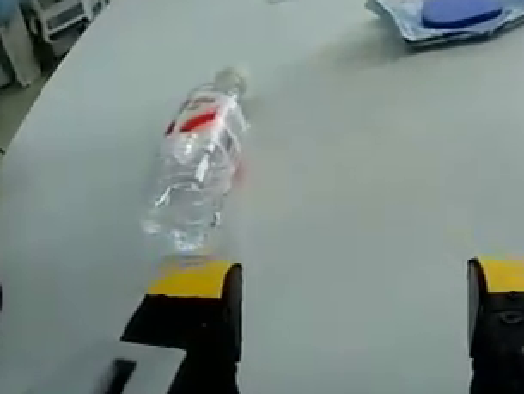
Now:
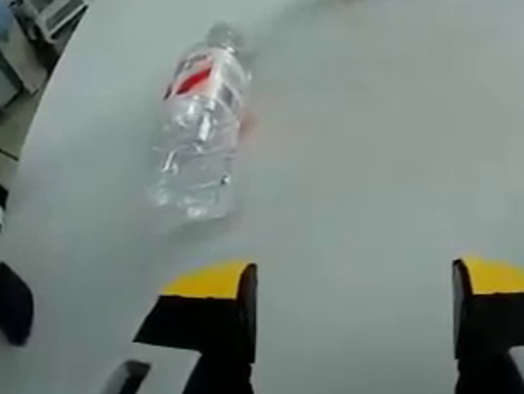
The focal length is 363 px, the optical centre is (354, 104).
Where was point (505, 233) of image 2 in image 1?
hidden
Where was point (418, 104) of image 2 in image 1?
[409, 175]
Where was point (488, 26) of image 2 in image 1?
[484, 108]
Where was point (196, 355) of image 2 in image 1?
on the gripper
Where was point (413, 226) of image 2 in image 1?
[392, 289]
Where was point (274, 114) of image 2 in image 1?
[269, 165]
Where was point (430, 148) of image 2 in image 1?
[416, 218]
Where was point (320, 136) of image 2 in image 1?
[312, 193]
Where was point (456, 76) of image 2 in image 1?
[447, 153]
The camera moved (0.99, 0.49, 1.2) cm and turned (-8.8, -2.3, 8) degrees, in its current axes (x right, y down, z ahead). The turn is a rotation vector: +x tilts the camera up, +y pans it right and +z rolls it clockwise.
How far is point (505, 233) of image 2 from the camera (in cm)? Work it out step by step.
In image 1: hidden, so can't triangulate
Depth ≈ 16.6 cm
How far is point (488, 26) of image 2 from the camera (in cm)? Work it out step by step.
In image 1: (484, 108)
Lens distortion: too large to triangulate
Depth ≈ 27.1 cm
